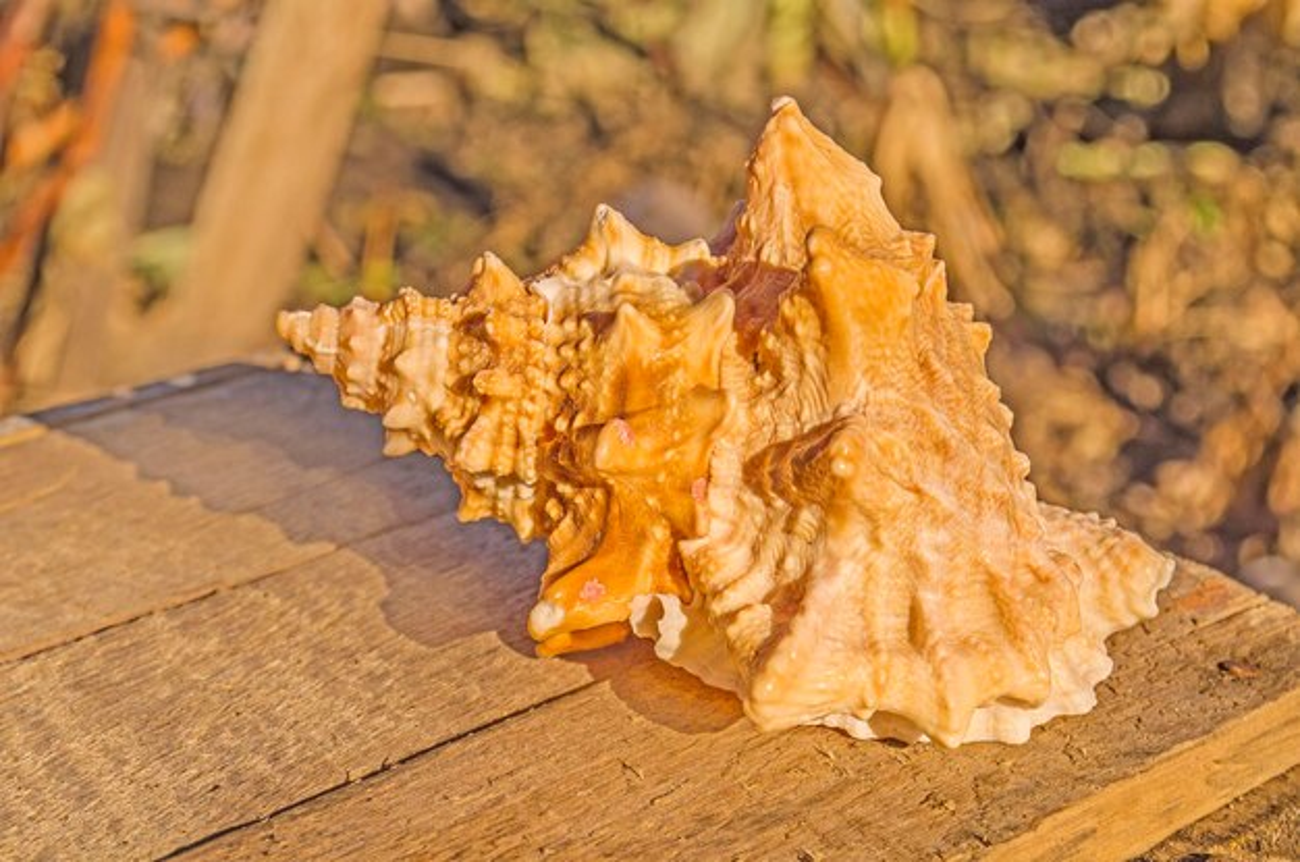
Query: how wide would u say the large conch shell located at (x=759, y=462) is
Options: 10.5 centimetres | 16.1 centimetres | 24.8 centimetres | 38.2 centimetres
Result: 10.5 centimetres
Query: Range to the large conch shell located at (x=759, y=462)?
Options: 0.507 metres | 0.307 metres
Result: 0.507 metres
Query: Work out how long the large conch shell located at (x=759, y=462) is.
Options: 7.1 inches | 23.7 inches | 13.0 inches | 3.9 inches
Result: 7.1 inches
